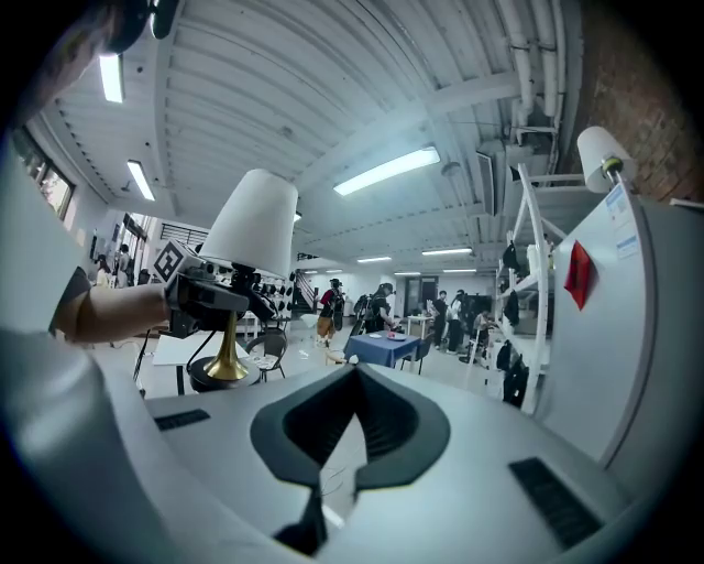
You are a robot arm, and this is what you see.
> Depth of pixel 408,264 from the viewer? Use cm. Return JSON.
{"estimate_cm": 446.5}
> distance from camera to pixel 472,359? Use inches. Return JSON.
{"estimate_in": 68.7}
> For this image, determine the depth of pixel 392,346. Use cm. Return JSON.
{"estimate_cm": 170.5}
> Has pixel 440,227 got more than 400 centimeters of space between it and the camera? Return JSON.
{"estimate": false}
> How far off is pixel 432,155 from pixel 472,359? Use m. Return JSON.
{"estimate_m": 2.280}
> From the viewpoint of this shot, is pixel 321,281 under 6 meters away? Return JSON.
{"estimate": true}
